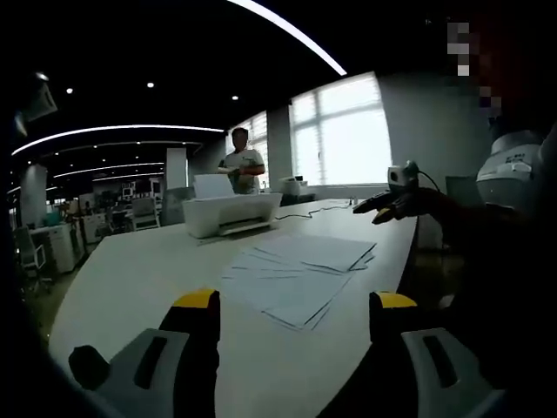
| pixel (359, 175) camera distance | 99.2 inches |
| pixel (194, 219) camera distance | 24.7 inches |
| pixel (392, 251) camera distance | 15.9 inches |
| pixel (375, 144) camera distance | 90.0 inches |
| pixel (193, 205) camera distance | 23.7 inches |
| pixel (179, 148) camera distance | 191.3 inches |
